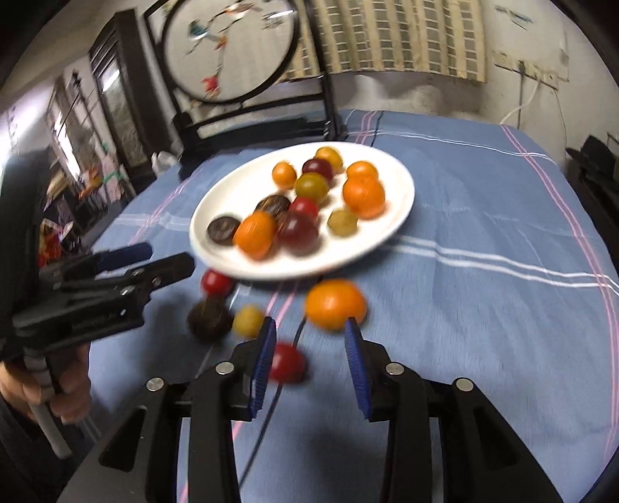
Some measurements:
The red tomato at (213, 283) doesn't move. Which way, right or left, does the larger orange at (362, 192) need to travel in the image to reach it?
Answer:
left
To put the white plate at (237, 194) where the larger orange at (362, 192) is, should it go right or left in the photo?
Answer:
right
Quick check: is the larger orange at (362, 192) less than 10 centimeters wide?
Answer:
Yes
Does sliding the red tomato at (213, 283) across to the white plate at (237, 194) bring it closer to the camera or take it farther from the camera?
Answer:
farther
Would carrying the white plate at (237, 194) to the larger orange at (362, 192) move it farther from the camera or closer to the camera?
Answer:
closer
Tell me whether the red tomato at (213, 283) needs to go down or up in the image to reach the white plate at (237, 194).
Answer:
up
